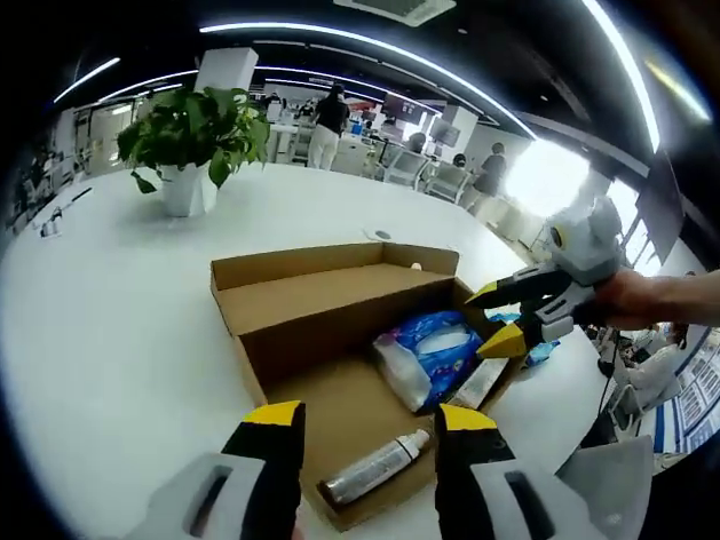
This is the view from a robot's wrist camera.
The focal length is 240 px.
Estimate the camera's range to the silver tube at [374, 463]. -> Approximately 15.1 cm
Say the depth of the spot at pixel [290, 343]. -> Approximately 20.1 cm
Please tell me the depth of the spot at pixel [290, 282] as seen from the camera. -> Approximately 31.3 cm
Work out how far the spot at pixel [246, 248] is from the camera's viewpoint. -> Approximately 39.7 cm
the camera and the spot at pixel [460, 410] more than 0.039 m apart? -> Yes
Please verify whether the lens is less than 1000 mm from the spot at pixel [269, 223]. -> Yes
